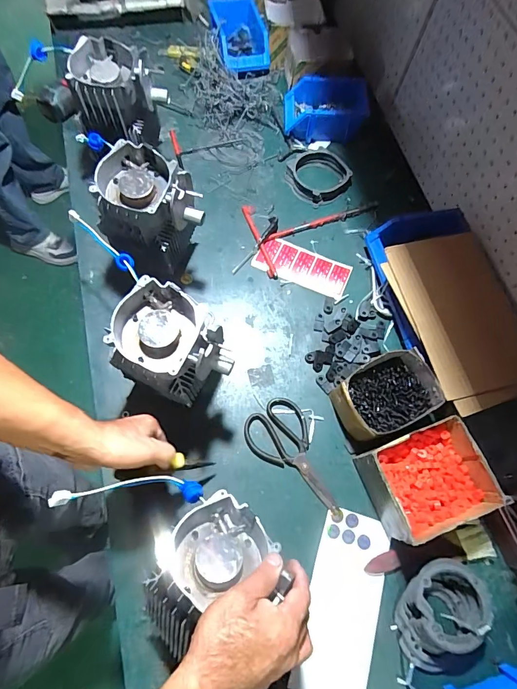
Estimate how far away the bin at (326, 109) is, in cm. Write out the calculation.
Edge pixels: (283, 109), (369, 109)
Actual size ~ 19.5 cm
Size in the image = 369 - 283 = 86 px
Focal length ~ 370 px
Distance from the camera = focal length * actual size / size in the image = 370 * 19.5 / 86 = 83.9 cm
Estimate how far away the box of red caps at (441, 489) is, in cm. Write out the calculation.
Edge pixels: (374, 511), (486, 458)
Actual size ~ 18.7 cm
Size in the image = sqrt((486 - 374)**2 + (511 - 458)**2) = 124 px
Distance from the camera = focal length * actual size / size in the image = 370 * 18.7 / 124 = 55.8 cm
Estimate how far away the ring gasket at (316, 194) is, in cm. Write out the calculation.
Edge pixels: (294, 192), (341, 159)
Actual size ~ 12.5 cm
Size in the image = sqrt((341 - 294)**2 + (192 - 159)**2) = 57 px
Distance from the camera = focal length * actual size / size in the image = 370 * 12.5 / 57 = 81.1 cm
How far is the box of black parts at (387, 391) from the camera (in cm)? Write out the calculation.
Edge pixels: (339, 423), (432, 372)
Actual size ~ 17.5 cm
Size in the image = sqrt((432 - 339)**2 + (423 - 372)**2) = 106 px
Distance from the camera = focal length * actual size / size in the image = 370 * 17.5 / 106 = 61.1 cm
